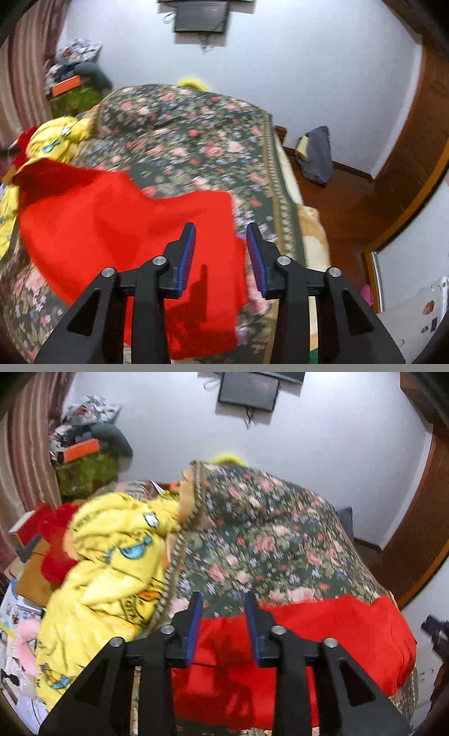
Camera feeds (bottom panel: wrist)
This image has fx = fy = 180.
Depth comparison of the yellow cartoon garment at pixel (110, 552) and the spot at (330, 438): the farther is the spot at (330, 438).
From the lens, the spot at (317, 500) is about 26.4 inches away.
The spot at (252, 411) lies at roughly 37.1 inches from the camera.
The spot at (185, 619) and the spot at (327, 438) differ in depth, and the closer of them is the spot at (185, 619).
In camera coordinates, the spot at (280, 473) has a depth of 50.4 inches.
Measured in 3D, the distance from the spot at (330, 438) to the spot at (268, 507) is 44.9 inches.
